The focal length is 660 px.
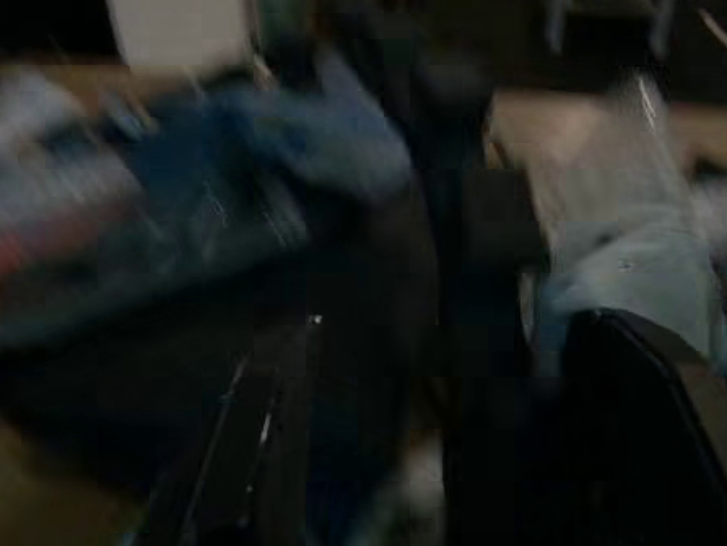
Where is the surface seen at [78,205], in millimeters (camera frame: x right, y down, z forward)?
(-133, -32, 320)

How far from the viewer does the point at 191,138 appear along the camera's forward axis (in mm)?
318

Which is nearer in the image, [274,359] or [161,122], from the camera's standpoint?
[274,359]

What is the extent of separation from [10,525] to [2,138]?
34.0cm

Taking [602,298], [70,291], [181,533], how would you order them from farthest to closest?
[70,291], [602,298], [181,533]

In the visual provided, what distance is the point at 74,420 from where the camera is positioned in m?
0.230

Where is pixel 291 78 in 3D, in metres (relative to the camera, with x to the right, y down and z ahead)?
(-0.036, -0.098, 0.334)

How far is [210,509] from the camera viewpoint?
0.070m

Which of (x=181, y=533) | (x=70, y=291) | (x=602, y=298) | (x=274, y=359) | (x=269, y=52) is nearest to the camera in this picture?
(x=181, y=533)

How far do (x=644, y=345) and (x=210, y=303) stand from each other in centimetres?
19.8

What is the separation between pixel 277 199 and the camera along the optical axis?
0.292 m

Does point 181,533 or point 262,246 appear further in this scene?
point 262,246

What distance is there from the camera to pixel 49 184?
0.344m

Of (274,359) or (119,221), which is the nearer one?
(274,359)

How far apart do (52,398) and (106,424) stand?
2.4 centimetres

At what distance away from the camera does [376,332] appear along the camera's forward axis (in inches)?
9.55

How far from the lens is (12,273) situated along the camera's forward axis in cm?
27.4

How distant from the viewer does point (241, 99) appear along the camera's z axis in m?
0.300

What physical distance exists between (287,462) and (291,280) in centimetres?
18.4

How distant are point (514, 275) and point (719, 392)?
4.6cm

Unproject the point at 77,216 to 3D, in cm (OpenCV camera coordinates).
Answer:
(-13.0, -2.6, 31.1)

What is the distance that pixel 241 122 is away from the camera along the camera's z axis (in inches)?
11.90

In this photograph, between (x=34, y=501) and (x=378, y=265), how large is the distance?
150 mm
